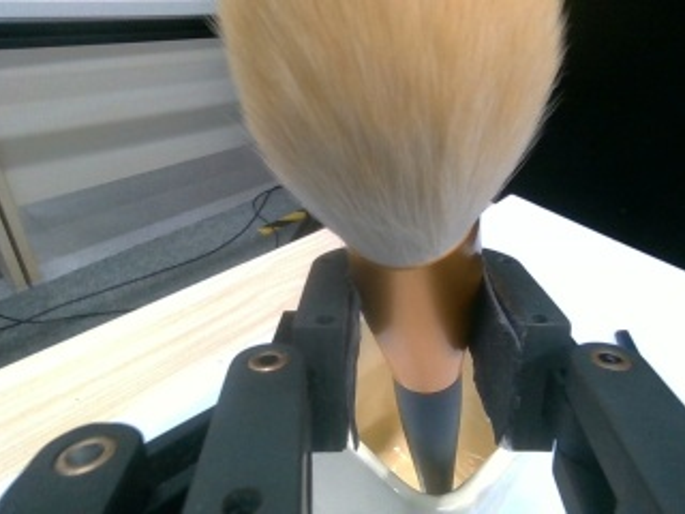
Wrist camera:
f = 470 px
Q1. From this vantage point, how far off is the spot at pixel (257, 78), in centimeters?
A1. Somewhere near 6.2 cm.

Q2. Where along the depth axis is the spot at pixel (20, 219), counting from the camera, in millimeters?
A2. 1217 mm, roughly.

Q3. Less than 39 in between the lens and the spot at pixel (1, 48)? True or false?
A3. true

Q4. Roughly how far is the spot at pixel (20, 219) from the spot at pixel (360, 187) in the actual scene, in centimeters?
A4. They're about 141.1 cm apart.

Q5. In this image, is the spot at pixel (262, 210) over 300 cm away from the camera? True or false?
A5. false

